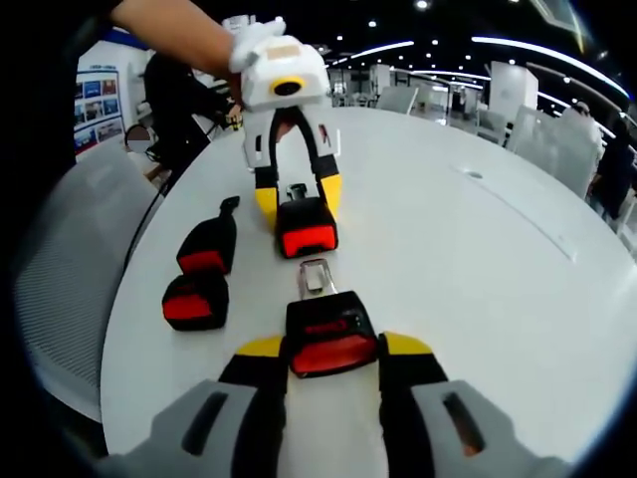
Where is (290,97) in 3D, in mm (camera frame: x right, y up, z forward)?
(-28, 114, 132)

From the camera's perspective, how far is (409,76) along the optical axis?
4.223 metres

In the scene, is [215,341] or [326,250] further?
[326,250]

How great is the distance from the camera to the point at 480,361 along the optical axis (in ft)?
0.328

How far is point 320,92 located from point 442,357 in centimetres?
21.3

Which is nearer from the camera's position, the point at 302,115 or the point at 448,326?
the point at 448,326

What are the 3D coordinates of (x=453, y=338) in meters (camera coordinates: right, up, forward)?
(0.091, -0.067, 0.119)

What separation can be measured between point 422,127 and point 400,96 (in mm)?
745

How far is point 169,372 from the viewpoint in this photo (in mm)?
102

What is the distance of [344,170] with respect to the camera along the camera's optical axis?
1.132 ft

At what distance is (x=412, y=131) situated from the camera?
24.59 inches

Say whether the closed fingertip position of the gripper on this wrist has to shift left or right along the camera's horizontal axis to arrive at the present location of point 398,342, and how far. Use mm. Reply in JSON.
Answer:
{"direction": "right", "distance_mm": 32}

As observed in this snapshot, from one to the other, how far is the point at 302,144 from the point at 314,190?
28.8cm

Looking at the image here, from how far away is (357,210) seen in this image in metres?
0.247

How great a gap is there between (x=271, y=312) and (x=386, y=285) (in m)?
0.093

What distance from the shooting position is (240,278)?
17.5cm

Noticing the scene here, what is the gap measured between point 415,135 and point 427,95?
5.894 metres

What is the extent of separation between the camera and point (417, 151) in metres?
0.439

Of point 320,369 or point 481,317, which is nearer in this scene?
point 320,369

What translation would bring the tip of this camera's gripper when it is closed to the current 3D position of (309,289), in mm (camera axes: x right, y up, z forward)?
(-17, 27, 33)

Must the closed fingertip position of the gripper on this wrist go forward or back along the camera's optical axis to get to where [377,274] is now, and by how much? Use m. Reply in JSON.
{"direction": "forward", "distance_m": 0.046}

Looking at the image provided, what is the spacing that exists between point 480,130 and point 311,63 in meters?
3.024

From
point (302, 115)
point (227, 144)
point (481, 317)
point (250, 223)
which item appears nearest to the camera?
point (481, 317)

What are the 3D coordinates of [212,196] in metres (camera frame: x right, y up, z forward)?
(-0.190, 0.080, 0.310)

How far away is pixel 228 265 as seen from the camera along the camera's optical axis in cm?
17.2

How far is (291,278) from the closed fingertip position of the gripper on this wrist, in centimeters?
6.7

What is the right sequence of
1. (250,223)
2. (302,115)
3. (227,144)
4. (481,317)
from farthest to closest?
1. (227,144)
2. (250,223)
3. (302,115)
4. (481,317)
